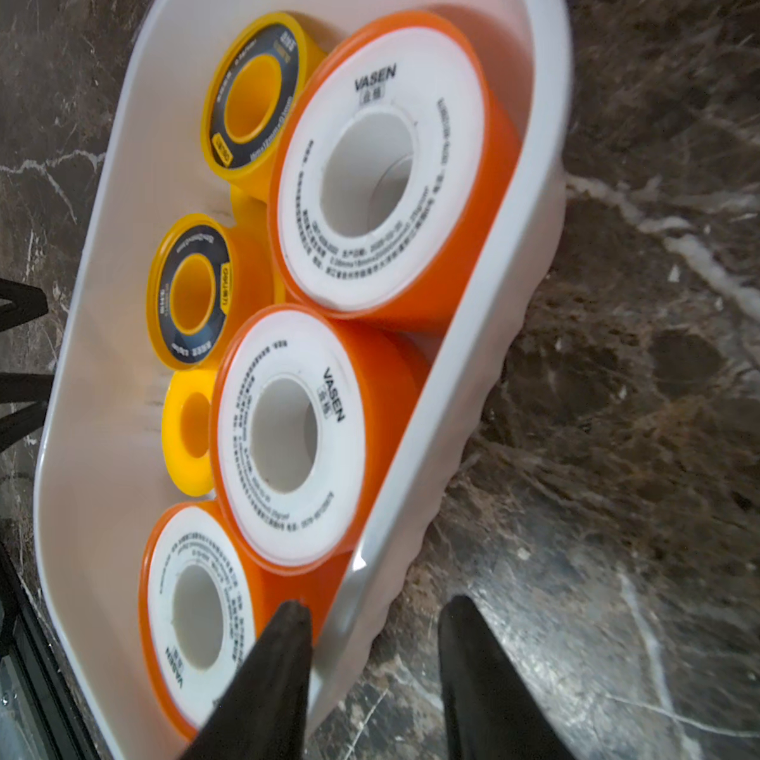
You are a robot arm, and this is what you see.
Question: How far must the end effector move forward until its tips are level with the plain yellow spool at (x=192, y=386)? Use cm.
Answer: ~10.6 cm

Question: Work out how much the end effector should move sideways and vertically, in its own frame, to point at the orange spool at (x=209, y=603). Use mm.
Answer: left by 60 mm, then down by 47 mm

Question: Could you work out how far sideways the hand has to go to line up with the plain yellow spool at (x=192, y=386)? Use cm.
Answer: left by 8.3 cm

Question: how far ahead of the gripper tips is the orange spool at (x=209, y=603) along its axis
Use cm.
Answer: ~3.9 cm

